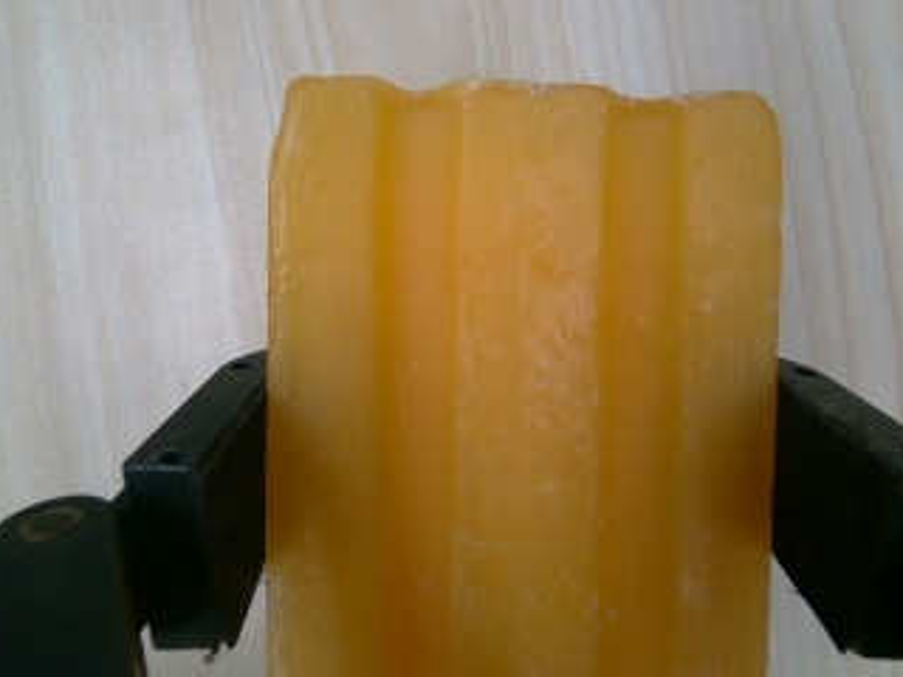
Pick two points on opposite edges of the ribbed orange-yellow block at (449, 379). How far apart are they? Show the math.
Physical span ≈ 6.5 cm
Edges: (268, 376), (773, 386)
Span in pixels = √((773 - 268)² + (386 - 376)²) = 505 px
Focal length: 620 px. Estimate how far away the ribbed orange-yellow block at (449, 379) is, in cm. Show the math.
Distance = focal length · physical span / span in pixels = 620 · 6.5 / 505 = 8.0 cm
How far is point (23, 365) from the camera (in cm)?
17.0
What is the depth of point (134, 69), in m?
0.171
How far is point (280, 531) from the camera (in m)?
0.079
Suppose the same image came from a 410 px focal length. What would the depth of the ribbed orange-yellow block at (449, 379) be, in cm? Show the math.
Distance = focal length · physical span / span in pixels = 410 · 6.5 / 505 = 5.3 cm
